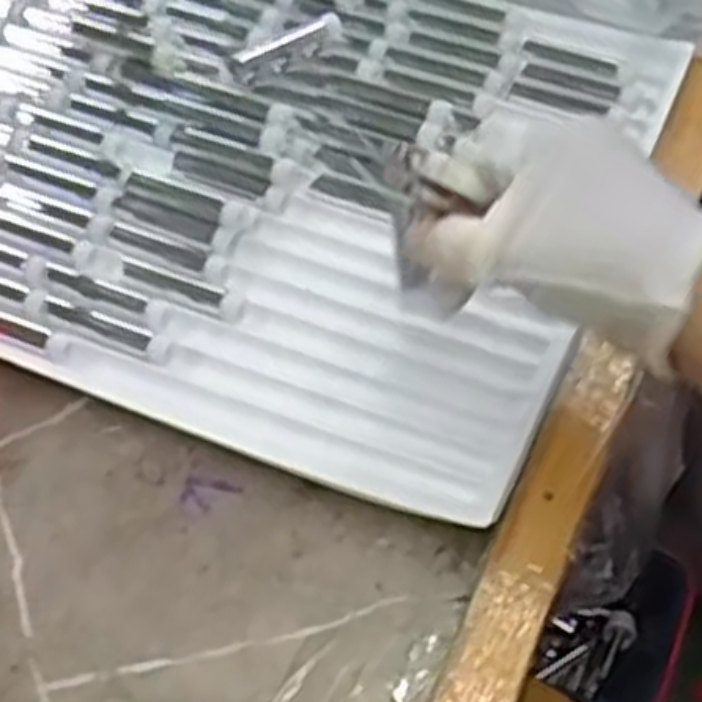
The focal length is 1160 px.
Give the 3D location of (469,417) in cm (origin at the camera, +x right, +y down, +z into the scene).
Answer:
(5.0, 2.9, 49.6)

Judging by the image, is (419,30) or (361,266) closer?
(361,266)

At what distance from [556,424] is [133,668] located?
0.20 meters

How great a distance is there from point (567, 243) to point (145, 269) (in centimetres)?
21.3

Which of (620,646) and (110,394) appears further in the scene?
(620,646)

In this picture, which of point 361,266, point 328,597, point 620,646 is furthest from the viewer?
point 620,646

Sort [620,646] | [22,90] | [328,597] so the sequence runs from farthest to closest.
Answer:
1. [620,646]
2. [22,90]
3. [328,597]

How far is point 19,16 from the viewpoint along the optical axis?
0.65m

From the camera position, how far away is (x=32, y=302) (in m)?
0.52

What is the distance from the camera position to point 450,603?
0.47 metres

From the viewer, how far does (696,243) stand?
39.6cm

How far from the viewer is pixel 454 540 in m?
0.48

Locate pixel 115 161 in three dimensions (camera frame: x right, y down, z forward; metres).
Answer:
(-0.119, -0.096, 0.586)

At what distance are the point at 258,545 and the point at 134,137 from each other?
0.23m

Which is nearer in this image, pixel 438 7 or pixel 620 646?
pixel 438 7

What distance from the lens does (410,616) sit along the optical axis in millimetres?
461

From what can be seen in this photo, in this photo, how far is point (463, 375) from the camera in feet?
1.68

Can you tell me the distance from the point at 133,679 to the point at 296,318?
179 millimetres

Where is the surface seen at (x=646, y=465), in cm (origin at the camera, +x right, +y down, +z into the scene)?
(20.8, 8.2, 83.9)

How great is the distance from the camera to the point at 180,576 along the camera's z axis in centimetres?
47.2

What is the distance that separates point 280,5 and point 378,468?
0.981ft

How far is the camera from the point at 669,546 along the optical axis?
43.75 inches
